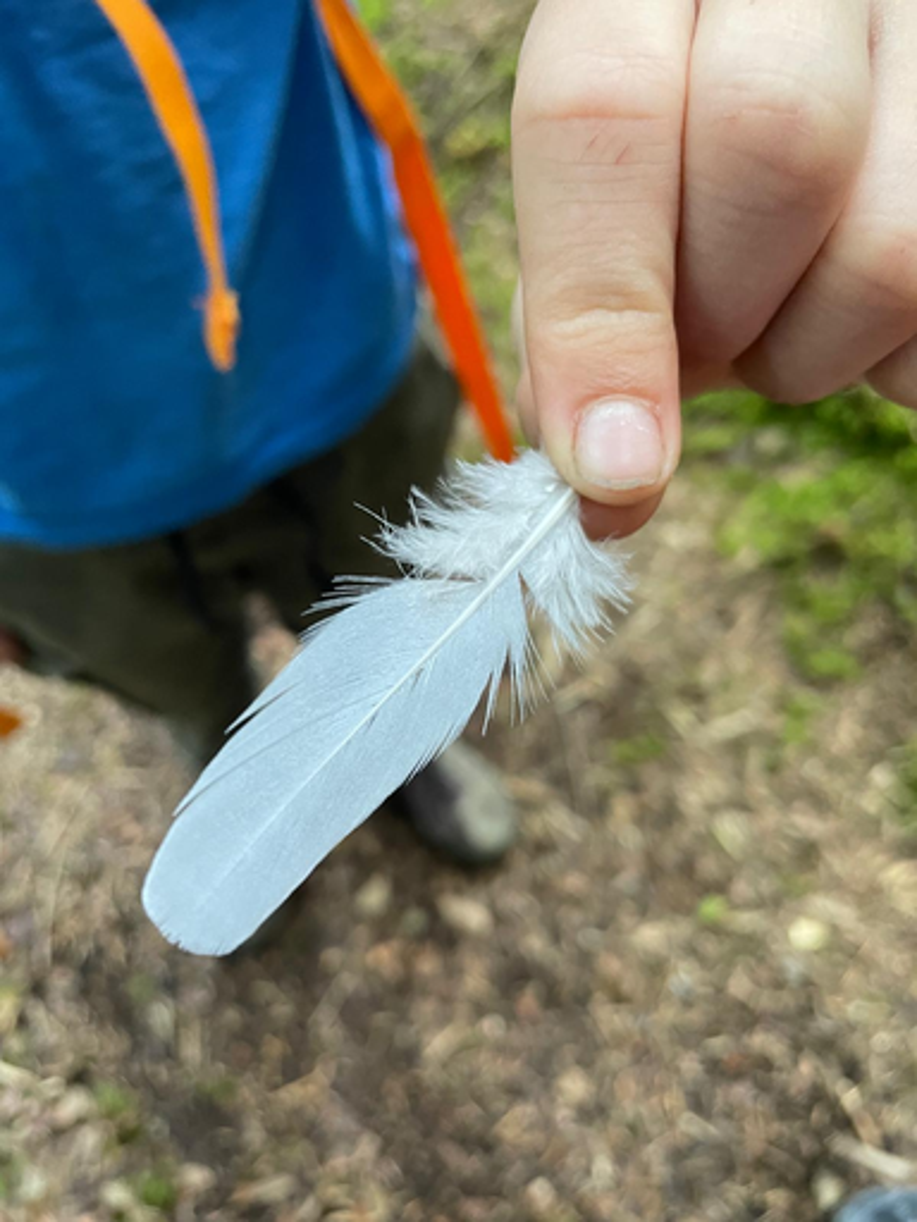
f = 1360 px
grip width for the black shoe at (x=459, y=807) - 8.0 centimeters.
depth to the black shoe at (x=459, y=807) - 92.3 centimeters.
